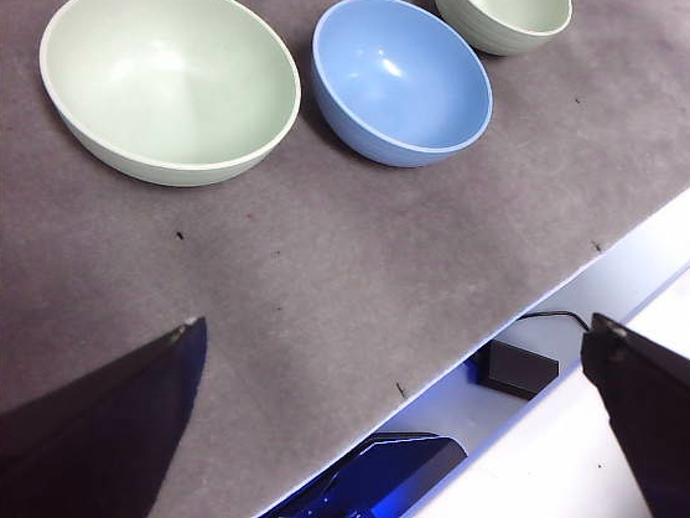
To line up on the blue bowl seen at (401, 78), the camera view shows the gripper should go up.
The distance from the camera to the blue bowl seen at (401, 78) is 17.9 inches.
